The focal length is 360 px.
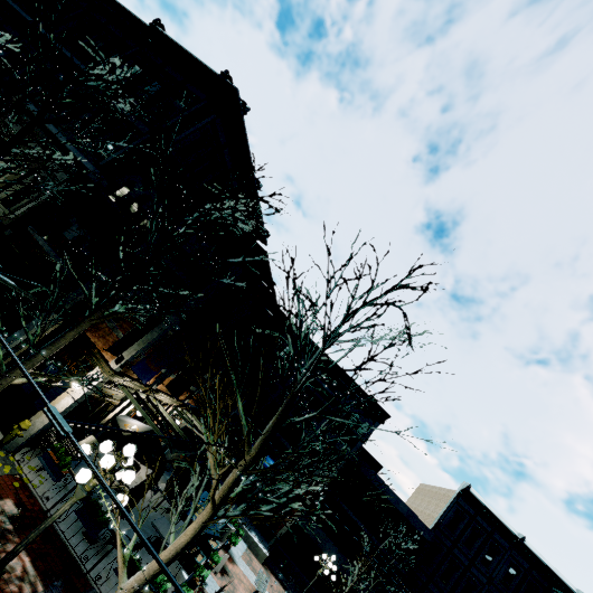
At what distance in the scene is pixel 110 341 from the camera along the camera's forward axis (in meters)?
12.3

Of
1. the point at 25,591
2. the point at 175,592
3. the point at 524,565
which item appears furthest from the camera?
the point at 524,565

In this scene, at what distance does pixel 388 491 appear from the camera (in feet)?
86.4

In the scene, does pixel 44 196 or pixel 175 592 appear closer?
pixel 175 592

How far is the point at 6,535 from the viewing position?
338 inches

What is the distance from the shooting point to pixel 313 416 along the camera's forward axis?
6590mm

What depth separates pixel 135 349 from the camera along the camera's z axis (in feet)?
39.4

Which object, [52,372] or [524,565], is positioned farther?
[524,565]

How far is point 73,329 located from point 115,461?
3.74 m

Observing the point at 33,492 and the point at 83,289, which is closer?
the point at 83,289

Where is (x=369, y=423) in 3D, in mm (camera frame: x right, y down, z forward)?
(5643, 9684, 26417)

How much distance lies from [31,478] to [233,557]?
39.4ft

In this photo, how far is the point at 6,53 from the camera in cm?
1883

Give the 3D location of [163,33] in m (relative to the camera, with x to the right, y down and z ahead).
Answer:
(-6.05, -12.16, 17.55)

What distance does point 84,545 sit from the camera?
33.8 feet

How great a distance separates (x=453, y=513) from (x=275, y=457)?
14.8 meters

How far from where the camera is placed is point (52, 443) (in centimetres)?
1089

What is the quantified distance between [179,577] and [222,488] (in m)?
9.38

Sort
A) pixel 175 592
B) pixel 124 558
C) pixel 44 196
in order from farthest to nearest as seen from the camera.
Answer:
pixel 44 196 > pixel 175 592 > pixel 124 558

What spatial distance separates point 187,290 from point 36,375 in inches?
177

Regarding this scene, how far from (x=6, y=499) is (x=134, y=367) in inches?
170

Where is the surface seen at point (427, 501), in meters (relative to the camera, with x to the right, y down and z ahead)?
(13.04, 20.29, 33.67)

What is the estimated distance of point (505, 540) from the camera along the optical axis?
25565 millimetres
